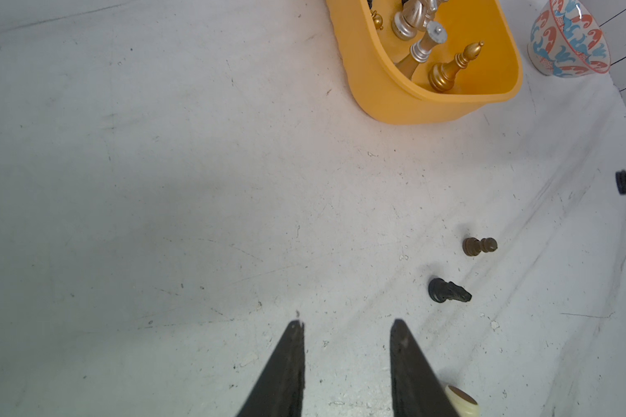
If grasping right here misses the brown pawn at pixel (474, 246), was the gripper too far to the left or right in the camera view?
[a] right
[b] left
b
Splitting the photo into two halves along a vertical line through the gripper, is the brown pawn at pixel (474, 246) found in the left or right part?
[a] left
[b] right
b
